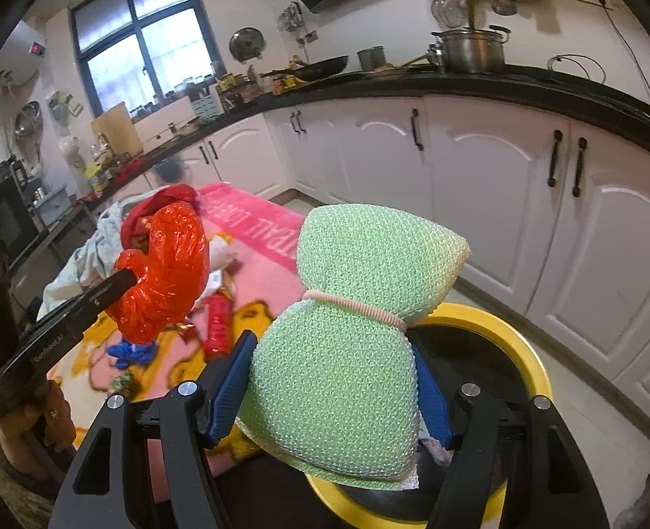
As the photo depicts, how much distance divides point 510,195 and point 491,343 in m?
0.434

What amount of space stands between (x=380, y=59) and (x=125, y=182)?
1.518m

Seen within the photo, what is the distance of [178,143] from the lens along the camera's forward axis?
1.279m

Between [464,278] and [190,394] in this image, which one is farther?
[464,278]

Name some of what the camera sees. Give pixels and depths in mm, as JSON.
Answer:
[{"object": "red tube", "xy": [219, 323], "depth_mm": 279}, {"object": "red bag", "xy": [167, 270], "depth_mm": 143}, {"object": "yellow-rimmed bin", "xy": [522, 353], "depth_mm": 220}]

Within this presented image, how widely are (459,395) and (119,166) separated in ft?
7.020

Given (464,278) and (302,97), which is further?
(302,97)

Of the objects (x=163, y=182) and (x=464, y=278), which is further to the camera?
(x=163, y=182)

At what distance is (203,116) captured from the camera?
1.672 m

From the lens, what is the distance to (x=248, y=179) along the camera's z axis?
160.7cm

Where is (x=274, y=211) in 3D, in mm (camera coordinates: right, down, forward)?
(-100, -104, 512)

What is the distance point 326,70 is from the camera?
1.105m

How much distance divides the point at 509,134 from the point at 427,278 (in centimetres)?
55.8

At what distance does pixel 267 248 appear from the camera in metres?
0.416

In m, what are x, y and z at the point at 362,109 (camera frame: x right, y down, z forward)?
(0.125, -0.524, 0.782)

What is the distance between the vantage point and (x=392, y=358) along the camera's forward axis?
89 mm

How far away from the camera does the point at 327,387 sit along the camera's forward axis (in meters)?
0.086

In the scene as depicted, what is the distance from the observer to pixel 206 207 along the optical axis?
660mm
